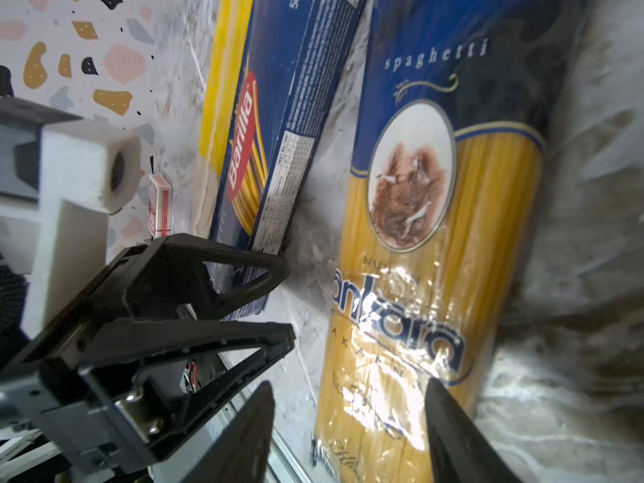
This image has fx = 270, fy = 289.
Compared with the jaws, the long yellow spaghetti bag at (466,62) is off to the right.
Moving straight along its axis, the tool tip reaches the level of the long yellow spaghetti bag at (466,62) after five centimetres.
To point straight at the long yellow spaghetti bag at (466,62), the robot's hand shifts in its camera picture up.
